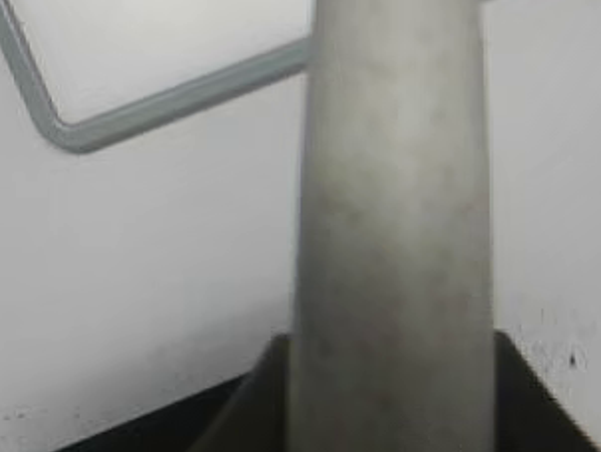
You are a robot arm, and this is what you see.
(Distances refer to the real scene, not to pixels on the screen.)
Between point [544, 170] and point [363, 182], the distance is 263mm.
Of point [357, 182] and point [544, 170], the one with the larger depth is point [544, 170].
Between point [588, 407] and point [363, 182], the more distant from the lens is point [588, 407].
